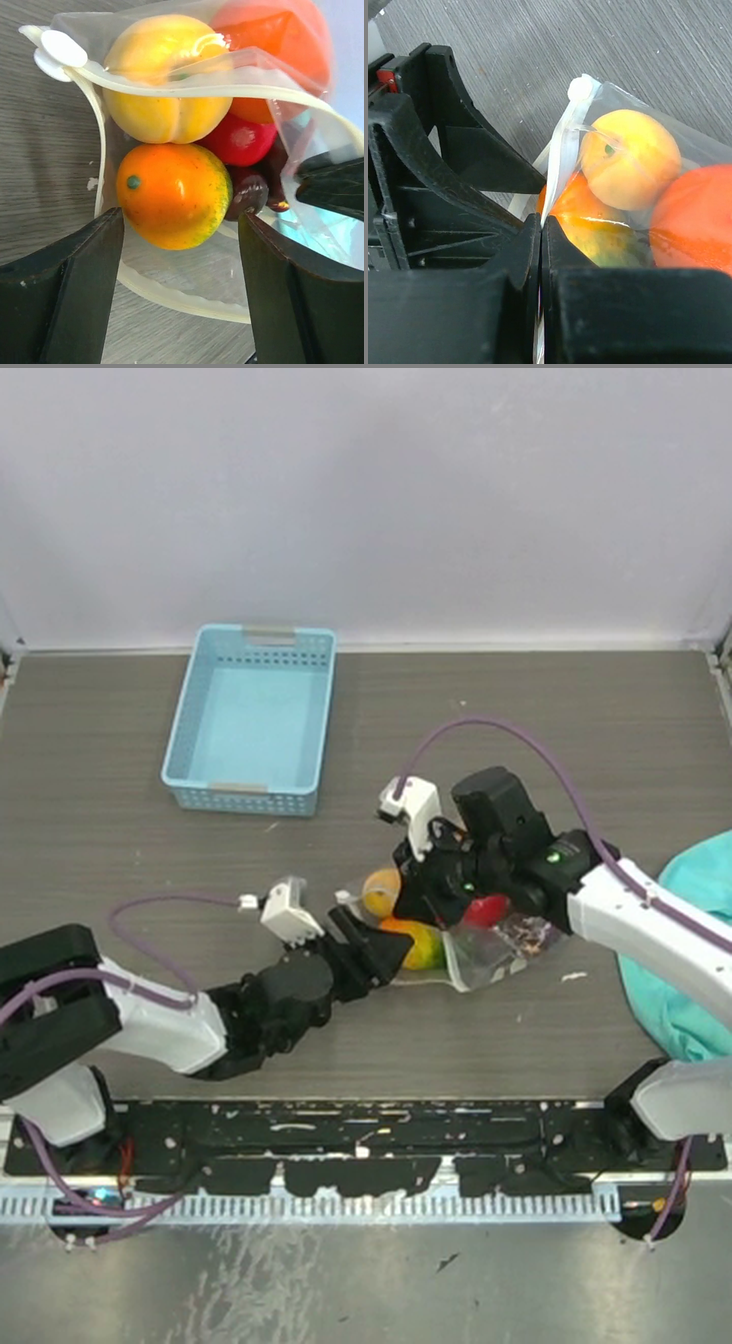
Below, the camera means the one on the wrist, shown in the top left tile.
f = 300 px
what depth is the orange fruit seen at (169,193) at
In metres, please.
Roughly 0.138 metres.

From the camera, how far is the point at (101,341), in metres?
0.112 metres.

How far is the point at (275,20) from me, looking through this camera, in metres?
It's 0.138 metres away.

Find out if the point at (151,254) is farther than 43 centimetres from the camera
no

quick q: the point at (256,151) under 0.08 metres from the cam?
no

